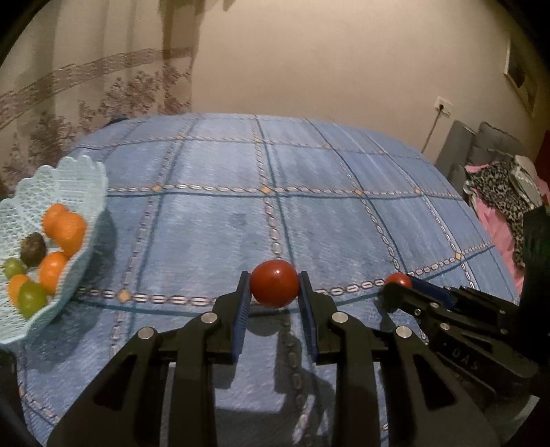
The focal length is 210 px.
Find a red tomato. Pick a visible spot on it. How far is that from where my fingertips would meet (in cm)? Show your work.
Where the fingertips would meet: pixel (272, 281), depth ≈ 13.1 cm
Red tomato: pixel (274, 281), depth ≈ 10.7 cm
Ahead = object depth - fingertip depth = 10.7 - 13.1 = -2.4 cm
Right of the fingertips ≈ 0.1 cm
Down from the fingertips ≈ -0.6 cm
Distance = √(ahead² + right² + down²) = √((-2.4)² + 0.1² + (-0.6)²) = 2.5 cm
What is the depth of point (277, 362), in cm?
12.3
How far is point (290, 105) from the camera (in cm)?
96.6
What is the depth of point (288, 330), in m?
0.140
